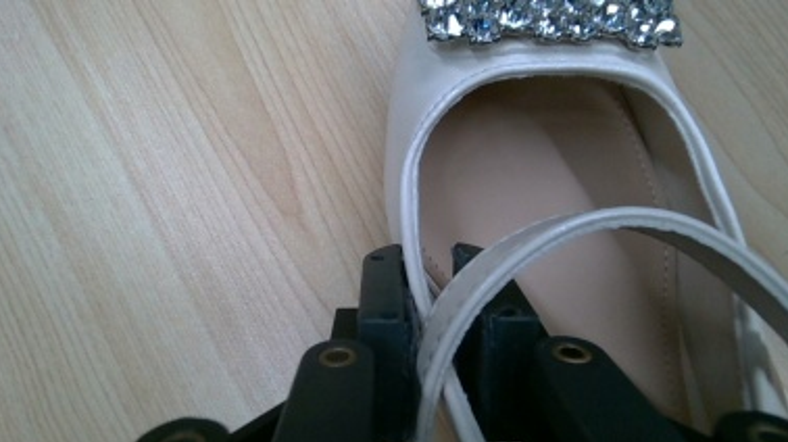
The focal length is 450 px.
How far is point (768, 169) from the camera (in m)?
0.135
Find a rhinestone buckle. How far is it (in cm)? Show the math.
Location: (632, 21)
Opposite edges: (426, 23), (678, 23)
Size in pixels = 678 - 426 = 252 px
Actual size ≈ 4.7 cm
Depth = focal length * actual size / size in pixels = 450 * 4.7 / 252 = 8.4 cm
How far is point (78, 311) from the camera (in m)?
0.134
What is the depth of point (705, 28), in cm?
13.9
